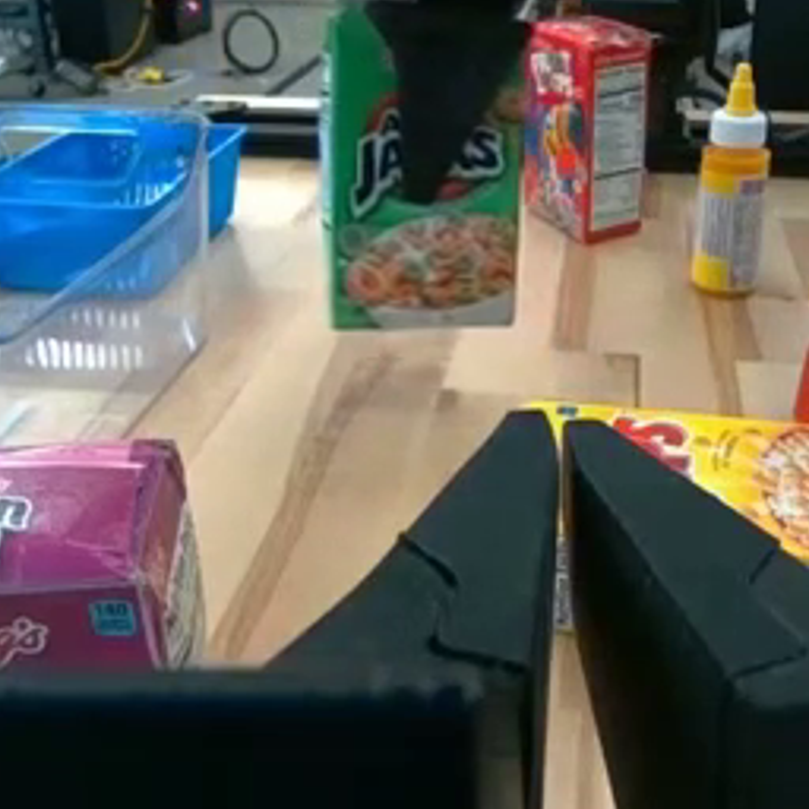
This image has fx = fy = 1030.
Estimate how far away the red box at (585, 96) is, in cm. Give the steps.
Physical size ≈ 13.4 cm
Edge pixels: (577, 238), (591, 17)
Apparent size = √((591 - 577)² + (238 - 17)²) = 221 px
Depth = focal length × physical size / apparent size = 1030 × 13.4 / 221 = 62.5 cm
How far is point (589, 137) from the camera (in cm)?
61.2
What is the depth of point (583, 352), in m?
0.519
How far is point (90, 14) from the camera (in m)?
3.402
